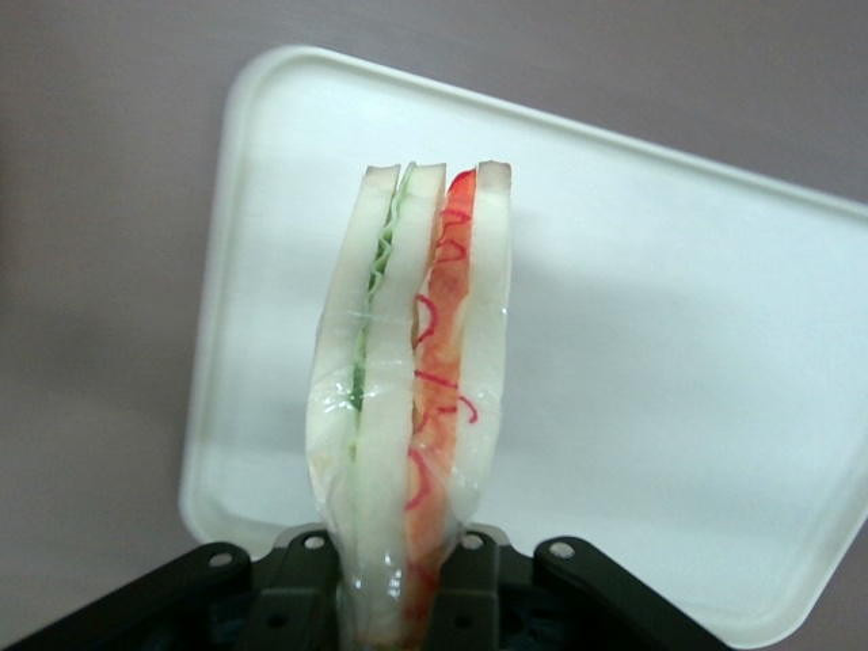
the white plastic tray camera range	28.8 cm
